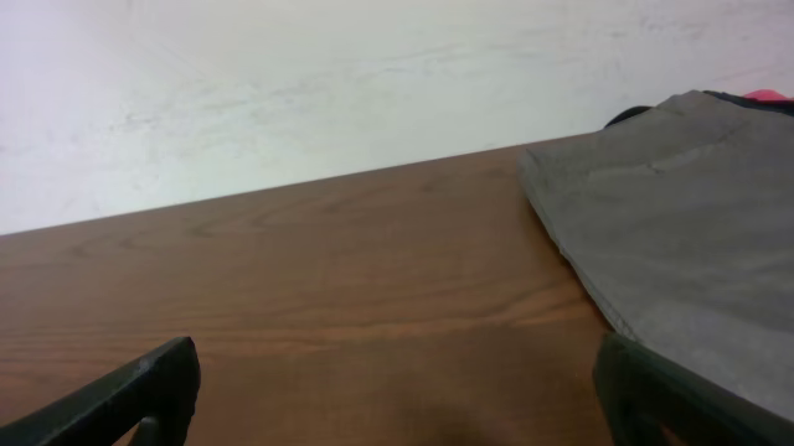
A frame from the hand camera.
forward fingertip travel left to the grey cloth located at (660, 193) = 27 centimetres
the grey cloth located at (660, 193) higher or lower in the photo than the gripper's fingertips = higher
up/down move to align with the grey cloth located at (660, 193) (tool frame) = down by 6 centimetres
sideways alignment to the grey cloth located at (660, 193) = right by 24 centimetres
